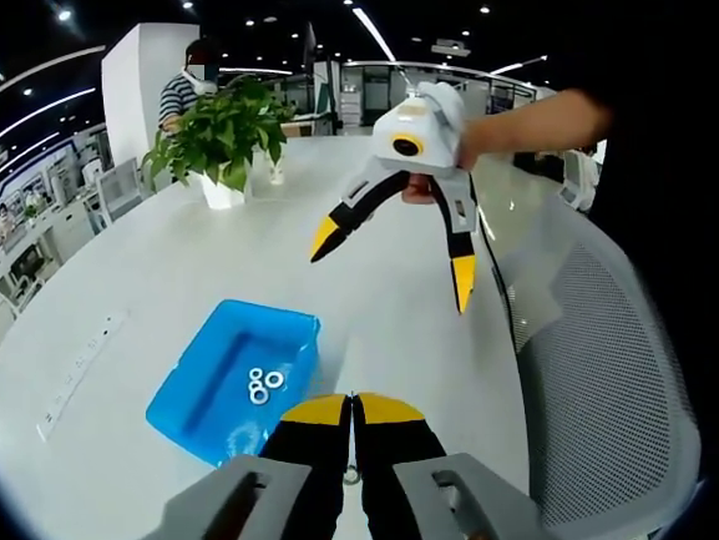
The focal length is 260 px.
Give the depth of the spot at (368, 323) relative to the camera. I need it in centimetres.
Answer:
31.7 centimeters.
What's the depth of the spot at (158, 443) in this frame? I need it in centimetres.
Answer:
16.6 centimeters.
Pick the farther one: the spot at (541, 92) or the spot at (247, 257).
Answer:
The spot at (541, 92).
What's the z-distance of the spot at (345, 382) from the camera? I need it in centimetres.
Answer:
25.1 centimeters.
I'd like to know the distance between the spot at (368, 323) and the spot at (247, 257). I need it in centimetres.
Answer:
25.5 centimeters.
